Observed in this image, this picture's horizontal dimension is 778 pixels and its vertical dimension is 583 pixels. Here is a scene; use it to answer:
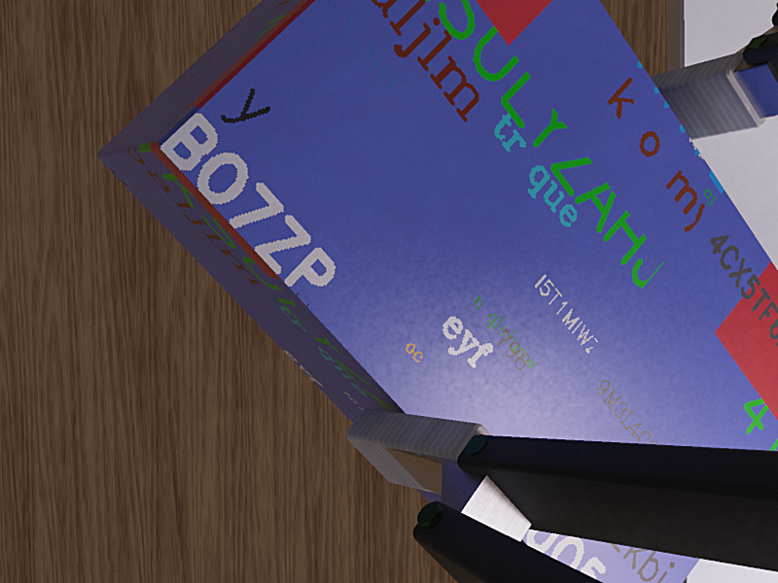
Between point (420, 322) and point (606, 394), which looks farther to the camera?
point (606, 394)

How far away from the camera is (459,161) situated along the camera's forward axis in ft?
0.681

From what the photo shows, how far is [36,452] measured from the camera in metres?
1.517

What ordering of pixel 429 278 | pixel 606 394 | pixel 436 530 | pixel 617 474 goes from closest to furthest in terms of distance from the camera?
pixel 617 474 < pixel 436 530 < pixel 429 278 < pixel 606 394

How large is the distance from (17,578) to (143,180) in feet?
4.864

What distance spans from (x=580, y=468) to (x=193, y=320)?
138.9cm

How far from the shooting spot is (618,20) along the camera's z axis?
1481 mm

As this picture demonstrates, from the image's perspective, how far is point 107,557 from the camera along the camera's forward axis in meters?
1.526

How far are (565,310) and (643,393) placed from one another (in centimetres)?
3.1

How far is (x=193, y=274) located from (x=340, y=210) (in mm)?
1336

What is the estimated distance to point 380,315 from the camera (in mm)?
203

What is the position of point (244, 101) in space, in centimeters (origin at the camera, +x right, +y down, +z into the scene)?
(-2.7, -3.5, 18.6)

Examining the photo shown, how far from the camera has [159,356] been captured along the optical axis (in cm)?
150.9

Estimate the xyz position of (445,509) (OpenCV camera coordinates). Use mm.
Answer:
(10, 37, 171)

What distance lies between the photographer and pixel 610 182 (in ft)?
0.738

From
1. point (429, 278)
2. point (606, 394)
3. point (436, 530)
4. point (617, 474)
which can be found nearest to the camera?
point (617, 474)

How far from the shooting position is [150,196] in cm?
22.4

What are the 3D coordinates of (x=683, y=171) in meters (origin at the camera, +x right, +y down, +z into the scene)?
(0.068, -0.028, 0.234)

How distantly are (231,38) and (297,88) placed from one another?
0.044 meters

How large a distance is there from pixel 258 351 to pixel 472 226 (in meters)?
1.320

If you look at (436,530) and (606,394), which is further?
(606,394)

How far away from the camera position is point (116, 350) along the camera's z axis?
4.950 feet
